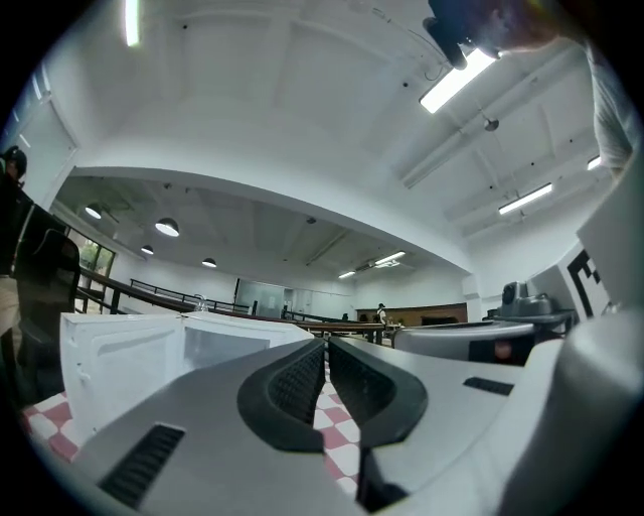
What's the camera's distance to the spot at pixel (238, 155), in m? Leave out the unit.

1.39

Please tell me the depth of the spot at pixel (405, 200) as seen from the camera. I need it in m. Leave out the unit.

2.40

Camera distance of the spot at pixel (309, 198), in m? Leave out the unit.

1.59

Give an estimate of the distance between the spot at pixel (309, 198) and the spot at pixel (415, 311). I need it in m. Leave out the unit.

4.99

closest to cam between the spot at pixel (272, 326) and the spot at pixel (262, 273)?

spot at pixel (272, 326)

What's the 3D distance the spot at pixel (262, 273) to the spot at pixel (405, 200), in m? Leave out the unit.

4.92

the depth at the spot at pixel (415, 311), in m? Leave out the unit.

4.54

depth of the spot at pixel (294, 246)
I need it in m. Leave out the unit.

4.78

